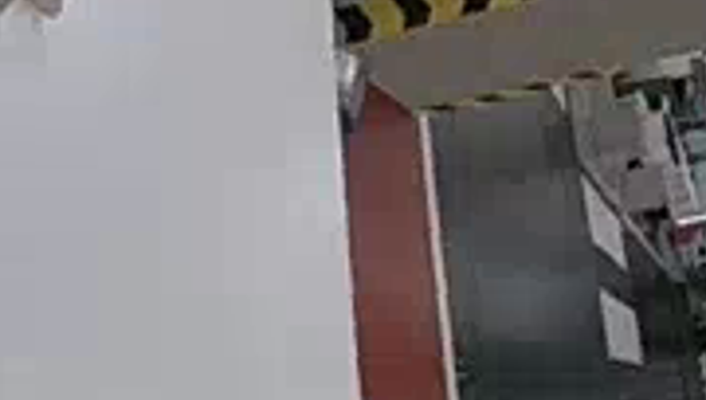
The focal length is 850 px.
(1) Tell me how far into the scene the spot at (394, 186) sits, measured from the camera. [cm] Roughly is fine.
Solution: Approx. 319 cm.
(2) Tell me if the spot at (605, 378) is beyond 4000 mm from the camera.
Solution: Yes.
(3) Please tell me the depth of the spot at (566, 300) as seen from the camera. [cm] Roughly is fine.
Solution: Approx. 542 cm.
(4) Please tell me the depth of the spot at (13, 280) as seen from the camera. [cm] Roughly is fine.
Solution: Approx. 39 cm.
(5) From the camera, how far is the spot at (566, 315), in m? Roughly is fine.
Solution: Approx. 5.33 m.
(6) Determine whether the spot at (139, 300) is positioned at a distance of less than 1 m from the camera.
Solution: Yes.
